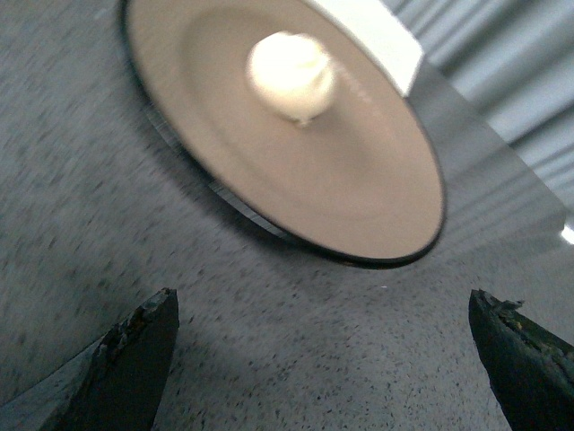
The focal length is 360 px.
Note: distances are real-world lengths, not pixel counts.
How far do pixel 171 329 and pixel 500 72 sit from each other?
0.64 m

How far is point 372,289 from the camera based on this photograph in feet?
0.74

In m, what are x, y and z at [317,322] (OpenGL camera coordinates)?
(0.016, -0.054, -0.188)

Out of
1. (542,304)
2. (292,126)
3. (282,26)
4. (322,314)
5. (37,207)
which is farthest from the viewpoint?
(542,304)

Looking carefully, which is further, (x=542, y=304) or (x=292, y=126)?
(x=542, y=304)

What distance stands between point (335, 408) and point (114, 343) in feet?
0.42

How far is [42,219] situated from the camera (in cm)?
13.8

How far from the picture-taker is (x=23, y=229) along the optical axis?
13.3 cm

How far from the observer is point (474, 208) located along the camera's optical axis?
0.39m

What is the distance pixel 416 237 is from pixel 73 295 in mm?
164

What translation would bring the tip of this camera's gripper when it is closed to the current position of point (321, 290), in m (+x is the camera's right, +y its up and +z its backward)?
(0.011, -0.017, -0.100)

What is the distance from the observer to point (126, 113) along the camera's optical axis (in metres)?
0.18

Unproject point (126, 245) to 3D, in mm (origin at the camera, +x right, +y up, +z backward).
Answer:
(-69, -11, -152)

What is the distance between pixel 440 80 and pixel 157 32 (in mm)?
521

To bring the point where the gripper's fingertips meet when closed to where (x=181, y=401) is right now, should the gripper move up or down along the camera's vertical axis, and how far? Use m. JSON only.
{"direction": "down", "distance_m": 0.047}

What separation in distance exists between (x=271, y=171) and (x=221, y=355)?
9.6 centimetres

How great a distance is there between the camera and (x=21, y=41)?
171 mm

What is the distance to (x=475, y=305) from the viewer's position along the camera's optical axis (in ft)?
0.32

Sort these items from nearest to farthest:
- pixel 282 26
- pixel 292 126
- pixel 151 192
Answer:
pixel 151 192 < pixel 292 126 < pixel 282 26

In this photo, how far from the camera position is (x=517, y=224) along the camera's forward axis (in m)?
0.43

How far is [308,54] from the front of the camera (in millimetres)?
203

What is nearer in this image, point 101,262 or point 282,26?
point 101,262

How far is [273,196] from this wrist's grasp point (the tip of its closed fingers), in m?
0.07

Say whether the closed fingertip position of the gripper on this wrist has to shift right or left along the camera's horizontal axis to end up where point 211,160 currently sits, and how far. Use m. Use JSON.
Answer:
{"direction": "left", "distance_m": 0.037}

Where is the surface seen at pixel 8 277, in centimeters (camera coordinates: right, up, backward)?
(-9.7, -2.0, -12.4)

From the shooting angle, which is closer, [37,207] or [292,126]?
[37,207]

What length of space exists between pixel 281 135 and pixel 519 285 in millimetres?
300
